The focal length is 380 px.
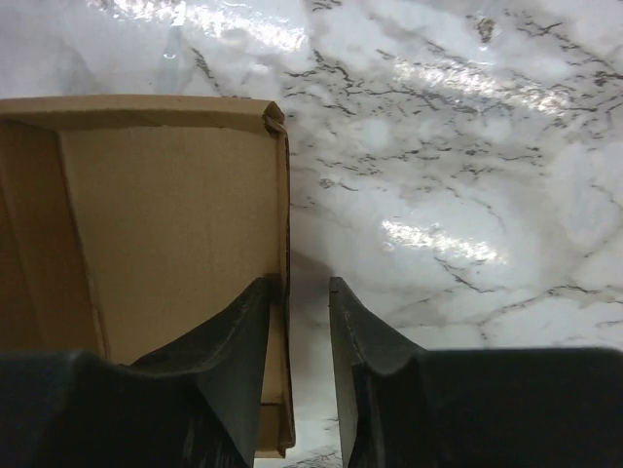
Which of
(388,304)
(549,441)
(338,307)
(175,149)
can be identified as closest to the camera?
(549,441)

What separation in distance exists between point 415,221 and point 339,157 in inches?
1.46

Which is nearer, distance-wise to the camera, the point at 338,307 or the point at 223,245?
the point at 338,307

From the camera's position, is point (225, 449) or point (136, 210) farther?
point (136, 210)

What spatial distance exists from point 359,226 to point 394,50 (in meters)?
0.061

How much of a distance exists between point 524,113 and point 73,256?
17.0cm

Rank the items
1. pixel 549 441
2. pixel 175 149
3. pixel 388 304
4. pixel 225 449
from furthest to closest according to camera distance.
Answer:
pixel 388 304, pixel 175 149, pixel 225 449, pixel 549 441

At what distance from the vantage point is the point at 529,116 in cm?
12.7

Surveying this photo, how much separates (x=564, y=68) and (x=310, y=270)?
110 mm

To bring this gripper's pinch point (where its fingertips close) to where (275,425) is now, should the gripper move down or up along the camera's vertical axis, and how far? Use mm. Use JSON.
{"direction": "down", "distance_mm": 61}

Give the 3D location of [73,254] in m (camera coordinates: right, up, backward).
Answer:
(-0.091, -0.007, -0.144)

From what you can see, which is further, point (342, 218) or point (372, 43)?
point (342, 218)

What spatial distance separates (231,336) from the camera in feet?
0.293

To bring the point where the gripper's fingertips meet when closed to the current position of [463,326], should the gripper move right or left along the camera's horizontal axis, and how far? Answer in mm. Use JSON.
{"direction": "right", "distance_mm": 68}

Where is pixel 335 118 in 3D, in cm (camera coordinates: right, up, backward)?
(0.7, 4.0, -13.0)

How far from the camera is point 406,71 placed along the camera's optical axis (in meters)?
0.124

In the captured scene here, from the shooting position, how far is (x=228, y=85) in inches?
5.01

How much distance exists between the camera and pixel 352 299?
11.7 centimetres

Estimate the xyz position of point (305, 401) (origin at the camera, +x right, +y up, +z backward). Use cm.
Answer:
(-0.4, -7.6, -17.5)

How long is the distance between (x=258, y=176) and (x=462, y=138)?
0.072 m

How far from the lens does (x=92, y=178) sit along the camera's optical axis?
0.138 m

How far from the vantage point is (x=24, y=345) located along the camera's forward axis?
126 mm

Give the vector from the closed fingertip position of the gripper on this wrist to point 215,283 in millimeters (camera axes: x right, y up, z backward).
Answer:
(-33, 1, -3)

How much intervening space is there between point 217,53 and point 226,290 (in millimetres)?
86

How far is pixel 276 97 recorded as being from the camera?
0.421 ft

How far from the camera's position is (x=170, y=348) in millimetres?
82

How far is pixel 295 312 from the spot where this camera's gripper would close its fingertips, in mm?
15
